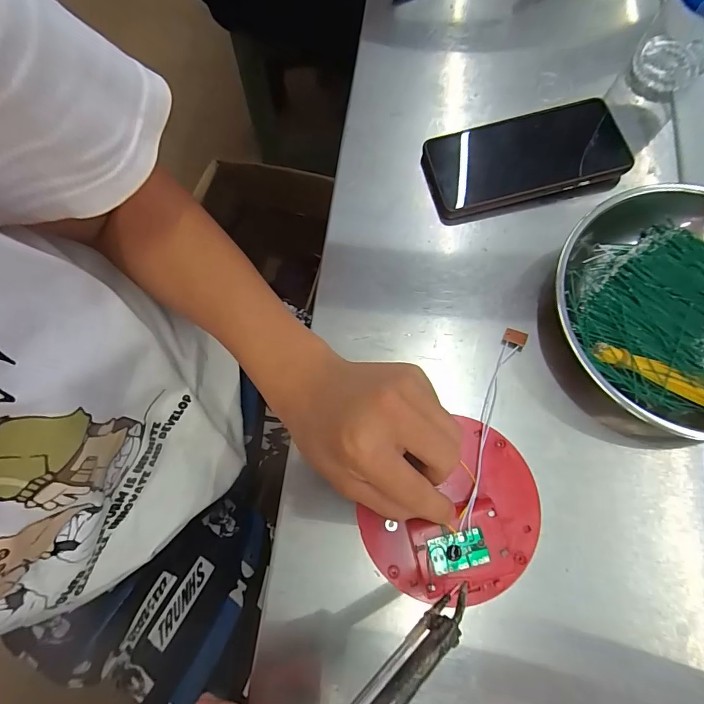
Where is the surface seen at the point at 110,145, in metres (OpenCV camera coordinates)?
(-0.129, -0.111, 0.225)

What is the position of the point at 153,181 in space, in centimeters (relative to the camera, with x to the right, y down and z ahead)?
(-14.1, -12.2, 29.7)

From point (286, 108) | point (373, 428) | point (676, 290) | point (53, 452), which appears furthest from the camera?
point (286, 108)

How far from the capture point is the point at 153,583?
15.34 inches

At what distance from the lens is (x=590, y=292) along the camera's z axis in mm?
298

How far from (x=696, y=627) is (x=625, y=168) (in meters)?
0.337

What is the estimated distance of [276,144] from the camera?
1.551 meters

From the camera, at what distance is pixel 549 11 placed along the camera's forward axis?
0.492m

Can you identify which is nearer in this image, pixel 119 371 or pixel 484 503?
pixel 484 503

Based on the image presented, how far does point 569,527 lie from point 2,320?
1.168ft

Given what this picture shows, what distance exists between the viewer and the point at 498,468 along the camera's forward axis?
0.896ft

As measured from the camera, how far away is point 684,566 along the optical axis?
249mm

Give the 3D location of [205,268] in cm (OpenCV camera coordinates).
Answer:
(-10.8, -6.2, 30.6)

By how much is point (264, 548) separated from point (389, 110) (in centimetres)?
47.4

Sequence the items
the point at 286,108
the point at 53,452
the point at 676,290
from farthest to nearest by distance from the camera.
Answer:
the point at 286,108 > the point at 676,290 > the point at 53,452

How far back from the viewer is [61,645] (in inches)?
14.99

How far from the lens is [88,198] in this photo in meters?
0.244

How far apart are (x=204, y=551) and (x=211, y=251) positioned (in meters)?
0.307

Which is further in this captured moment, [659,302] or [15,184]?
[659,302]

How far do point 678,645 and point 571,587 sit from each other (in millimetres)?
69

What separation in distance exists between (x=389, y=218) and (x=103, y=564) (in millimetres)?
388

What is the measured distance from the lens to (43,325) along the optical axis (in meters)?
0.235

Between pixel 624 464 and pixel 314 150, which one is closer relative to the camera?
pixel 624 464
